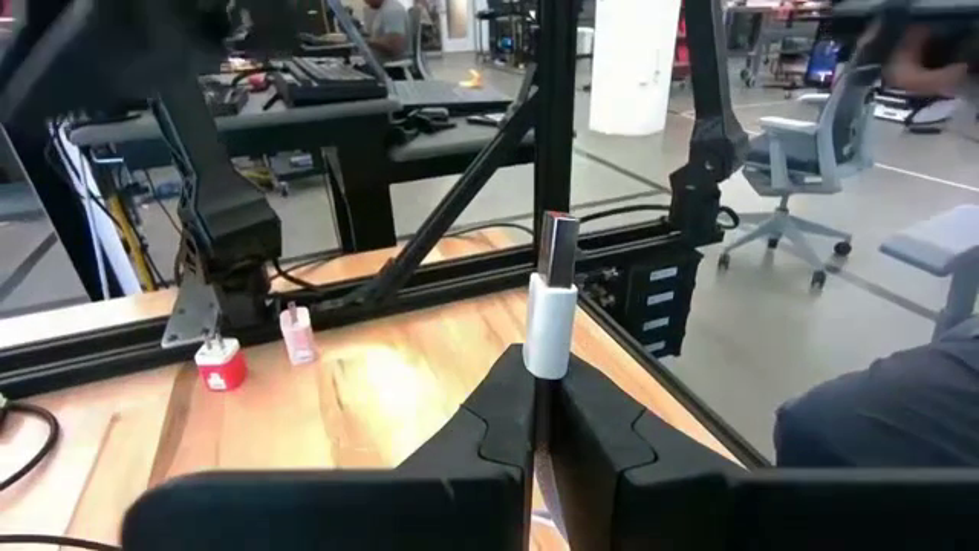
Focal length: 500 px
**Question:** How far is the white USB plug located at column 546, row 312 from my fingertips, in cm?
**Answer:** 2.2

